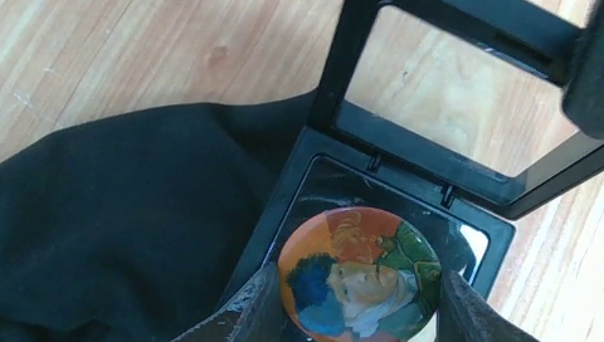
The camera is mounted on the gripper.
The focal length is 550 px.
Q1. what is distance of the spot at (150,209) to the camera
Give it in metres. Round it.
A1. 0.16 m

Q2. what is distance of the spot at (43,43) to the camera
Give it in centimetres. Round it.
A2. 21 cm

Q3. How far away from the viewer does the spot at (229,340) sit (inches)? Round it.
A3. 4 in

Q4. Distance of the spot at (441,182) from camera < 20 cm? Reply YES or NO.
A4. YES

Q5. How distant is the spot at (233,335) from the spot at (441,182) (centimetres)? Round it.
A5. 8 cm

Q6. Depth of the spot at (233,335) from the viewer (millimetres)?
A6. 98 mm

